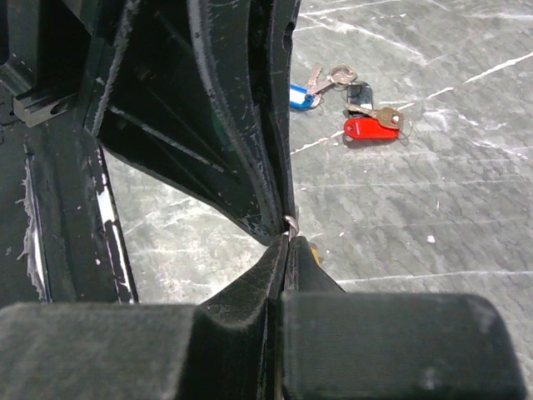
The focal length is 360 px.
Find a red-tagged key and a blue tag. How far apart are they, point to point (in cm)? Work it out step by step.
Red-tagged key: pixel (361, 128), depth ≈ 31.0 cm
Blue tag: pixel (300, 99), depth ≈ 32.9 cm
Gap in the image plane ≈ 6.1 cm
Depth gap = 32.9 - 31.0 = 1.9 cm
Distance = sqrt(gap in the image plane^2 + depth gap^2) = sqrt(6.1^2 + 1.9^2) = 6.4 cm
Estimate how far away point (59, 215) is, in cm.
30.2
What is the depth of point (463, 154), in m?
0.303
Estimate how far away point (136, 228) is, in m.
0.296
